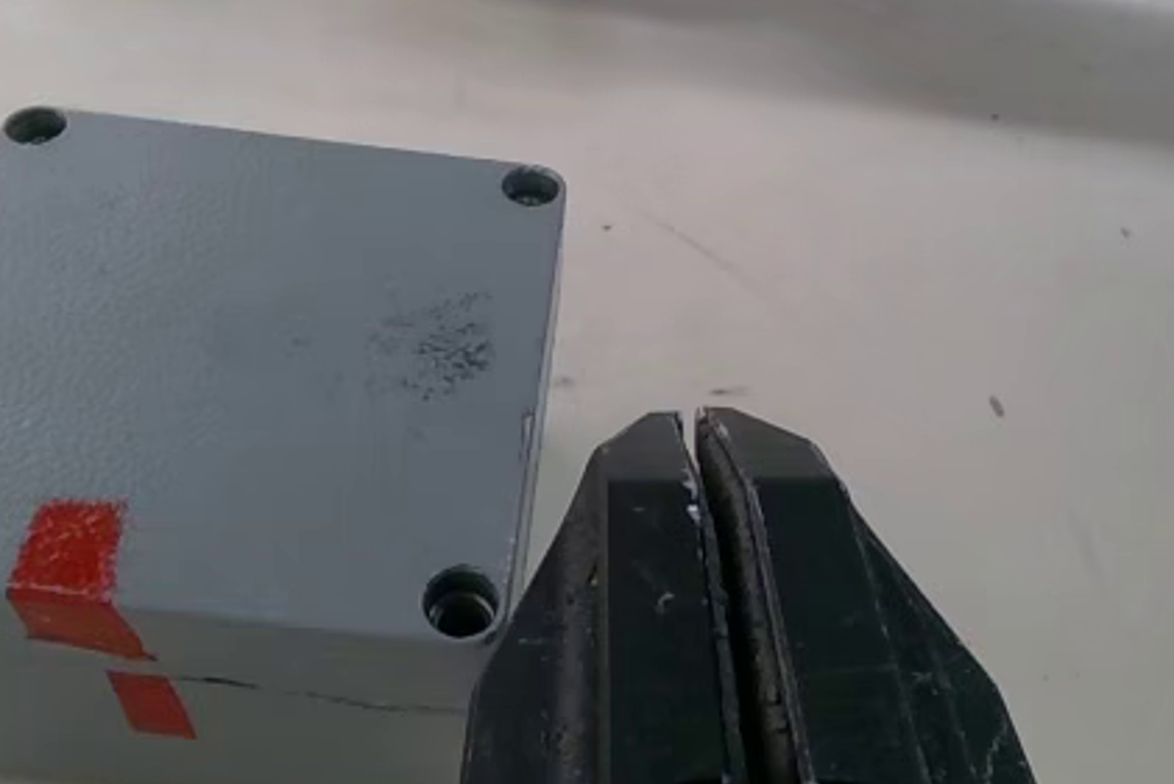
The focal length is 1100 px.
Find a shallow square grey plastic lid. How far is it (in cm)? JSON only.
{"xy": [227, 347], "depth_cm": 12.5}
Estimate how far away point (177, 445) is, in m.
0.116
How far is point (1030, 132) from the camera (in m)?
0.259
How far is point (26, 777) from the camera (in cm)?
14.0
